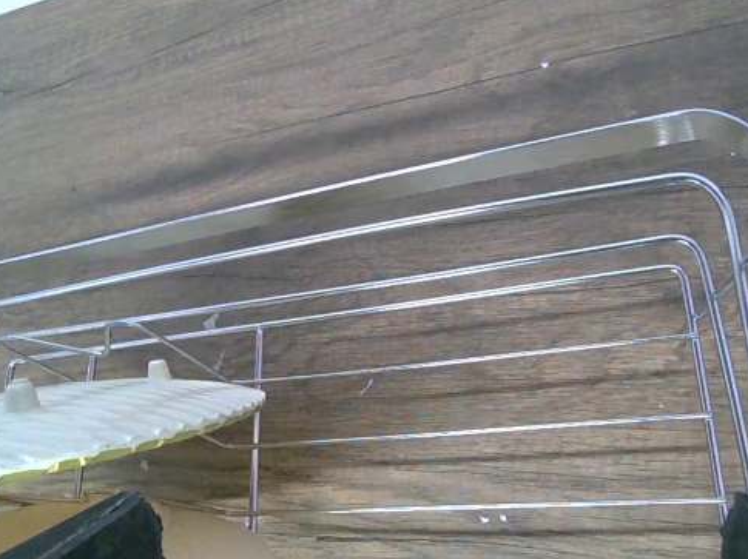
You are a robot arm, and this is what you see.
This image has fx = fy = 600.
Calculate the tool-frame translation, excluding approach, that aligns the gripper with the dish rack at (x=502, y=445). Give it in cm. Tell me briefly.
Go 2.7 centimetres to the right and 9.4 centimetres down.
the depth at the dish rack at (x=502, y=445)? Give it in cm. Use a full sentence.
In camera coordinates, the dish rack has a depth of 26.6 centimetres.
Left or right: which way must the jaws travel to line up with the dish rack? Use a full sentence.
For alignment with the dish rack, the direction of travel is right.
